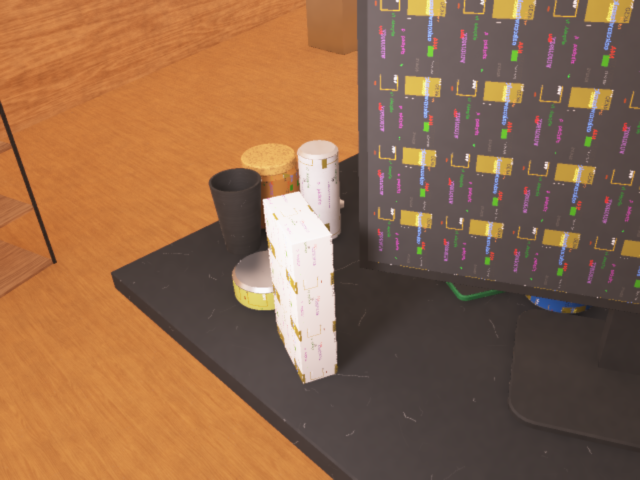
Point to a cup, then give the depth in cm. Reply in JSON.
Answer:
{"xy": [238, 208], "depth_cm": 78.1}

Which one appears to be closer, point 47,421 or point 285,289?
point 285,289

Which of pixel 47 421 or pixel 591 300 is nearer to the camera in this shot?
pixel 591 300

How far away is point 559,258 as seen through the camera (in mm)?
555

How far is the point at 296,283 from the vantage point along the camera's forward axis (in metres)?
0.56

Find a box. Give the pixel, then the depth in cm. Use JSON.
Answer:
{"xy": [302, 284], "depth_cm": 56.2}

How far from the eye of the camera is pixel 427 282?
0.76m

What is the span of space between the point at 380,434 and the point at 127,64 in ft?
11.73

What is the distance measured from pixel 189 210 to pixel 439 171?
197.3cm

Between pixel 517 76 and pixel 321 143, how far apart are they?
0.36 meters

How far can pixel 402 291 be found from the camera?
0.75m

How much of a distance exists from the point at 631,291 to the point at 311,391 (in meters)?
0.32

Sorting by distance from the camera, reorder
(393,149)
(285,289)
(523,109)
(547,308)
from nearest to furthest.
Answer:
(523,109), (393,149), (285,289), (547,308)

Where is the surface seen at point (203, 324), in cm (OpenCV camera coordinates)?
(-13.7, 9.9, 71.6)

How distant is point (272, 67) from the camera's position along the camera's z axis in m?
3.87

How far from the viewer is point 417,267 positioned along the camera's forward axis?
613mm

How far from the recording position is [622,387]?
23.45 inches

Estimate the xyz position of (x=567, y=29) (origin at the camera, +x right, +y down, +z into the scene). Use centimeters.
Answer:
(18.3, -15.6, 45.1)

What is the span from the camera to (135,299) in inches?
30.84
